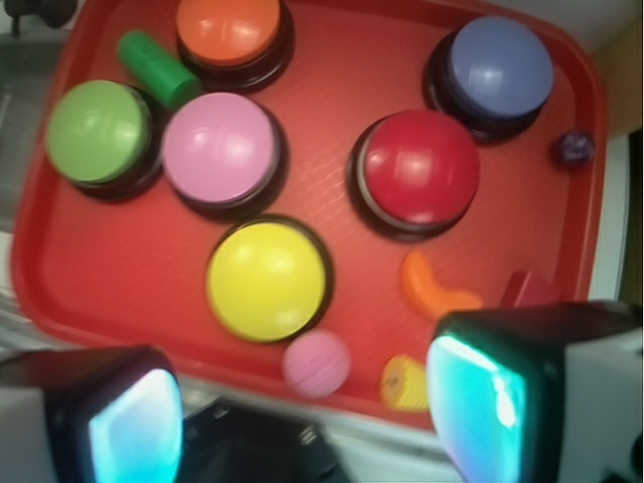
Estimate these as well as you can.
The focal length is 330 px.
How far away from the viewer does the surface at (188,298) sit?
I'd say 23.3 cm.
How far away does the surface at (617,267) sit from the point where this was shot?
I'd say 23.0 cm.
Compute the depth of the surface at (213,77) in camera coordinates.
Maybe 22.4 cm.
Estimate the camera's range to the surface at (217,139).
Roughly 20.3 cm.
